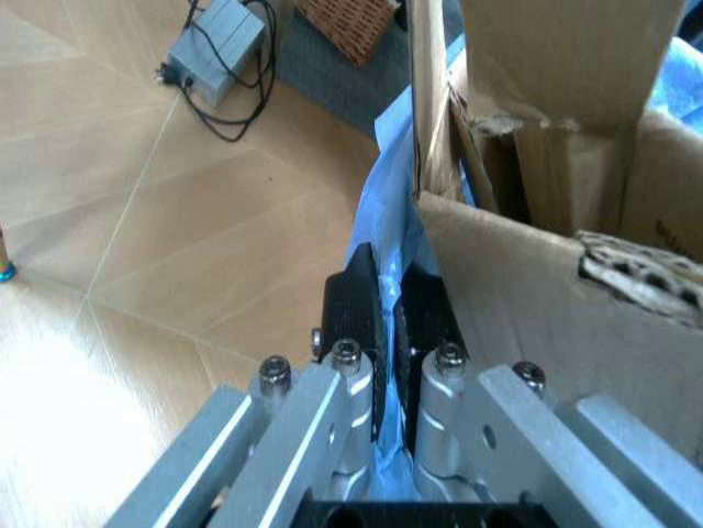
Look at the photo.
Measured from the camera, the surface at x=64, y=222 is 676 millimetres away.
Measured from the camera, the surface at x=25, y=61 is 740 millimetres away.
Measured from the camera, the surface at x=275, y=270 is 822 millimetres away.
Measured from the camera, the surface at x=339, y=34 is 942 millimetres away.
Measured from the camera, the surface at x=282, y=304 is 803 millimetres away.
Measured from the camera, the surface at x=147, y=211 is 746 millimetres away.
